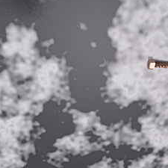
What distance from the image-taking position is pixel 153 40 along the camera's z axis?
0.278 m

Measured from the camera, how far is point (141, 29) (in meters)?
0.273

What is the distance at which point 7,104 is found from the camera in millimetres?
296

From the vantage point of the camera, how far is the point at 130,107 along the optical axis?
30.5 centimetres

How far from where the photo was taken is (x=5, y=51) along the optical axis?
0.274 meters

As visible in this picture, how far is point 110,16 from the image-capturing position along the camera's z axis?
0.267 m

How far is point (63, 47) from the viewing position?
0.276 meters

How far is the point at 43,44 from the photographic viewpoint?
0.898 ft
